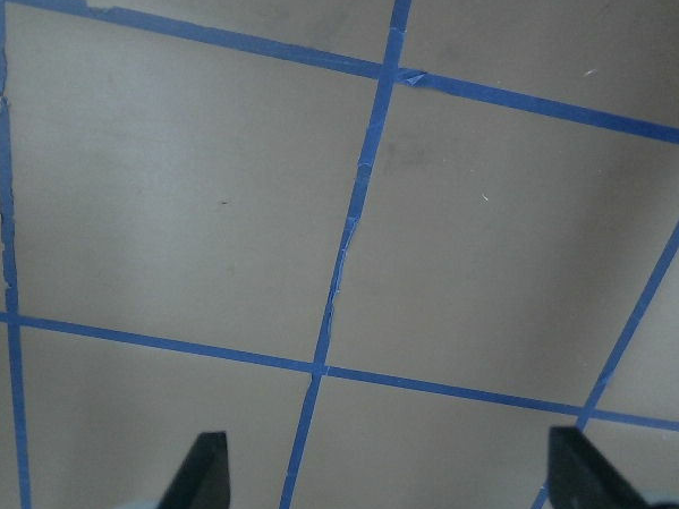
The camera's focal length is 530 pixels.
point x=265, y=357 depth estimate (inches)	16.9
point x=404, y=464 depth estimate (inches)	18.9
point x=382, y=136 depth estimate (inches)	13.9
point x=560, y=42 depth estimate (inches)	12.8
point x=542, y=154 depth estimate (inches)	14.0
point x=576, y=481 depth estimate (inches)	5.0
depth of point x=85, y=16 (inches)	12.6
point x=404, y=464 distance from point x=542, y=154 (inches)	11.7
